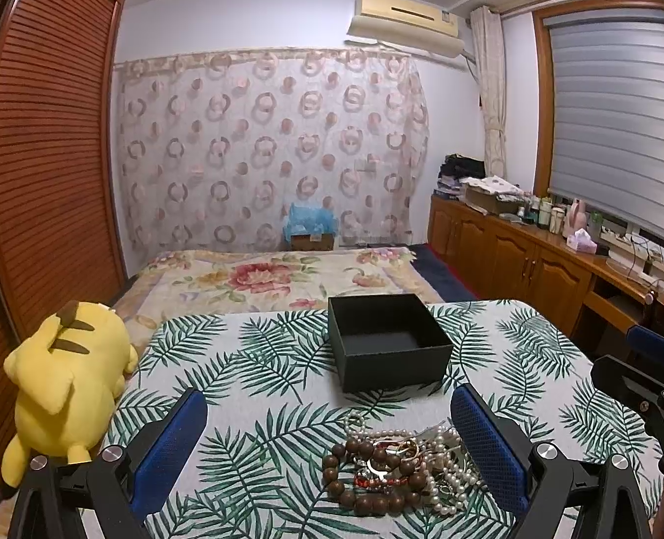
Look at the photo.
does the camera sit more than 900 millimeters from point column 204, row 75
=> Yep
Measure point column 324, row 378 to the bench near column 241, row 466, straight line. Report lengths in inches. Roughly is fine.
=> Estimated: 6 inches.
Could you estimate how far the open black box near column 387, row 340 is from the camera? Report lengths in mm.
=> Approximately 414 millimeters.
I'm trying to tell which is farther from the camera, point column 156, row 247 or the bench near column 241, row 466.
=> Farther: point column 156, row 247
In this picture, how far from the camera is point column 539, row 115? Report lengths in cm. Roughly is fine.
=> It's roughly 151 centimeters from the lens.
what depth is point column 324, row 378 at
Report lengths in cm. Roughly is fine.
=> It's roughly 34 centimeters from the lens.
